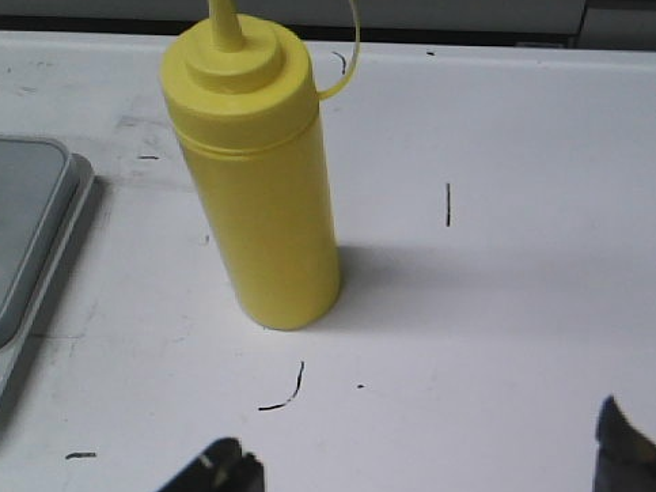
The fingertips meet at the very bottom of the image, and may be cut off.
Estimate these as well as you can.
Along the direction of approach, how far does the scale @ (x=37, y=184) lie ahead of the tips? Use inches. 11.8
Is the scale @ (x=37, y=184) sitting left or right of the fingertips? left
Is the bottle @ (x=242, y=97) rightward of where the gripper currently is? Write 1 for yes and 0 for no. 0
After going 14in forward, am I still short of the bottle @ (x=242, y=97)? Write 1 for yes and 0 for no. 0
